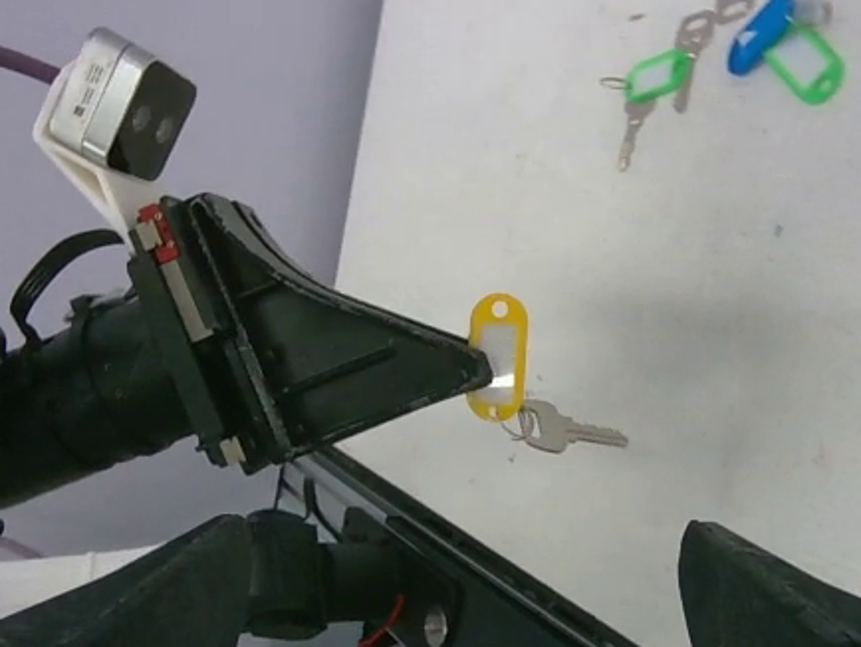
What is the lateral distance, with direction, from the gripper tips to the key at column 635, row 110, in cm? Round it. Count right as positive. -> 9
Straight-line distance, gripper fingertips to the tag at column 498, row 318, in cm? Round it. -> 15
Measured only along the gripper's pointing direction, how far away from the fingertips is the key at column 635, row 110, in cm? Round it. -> 35
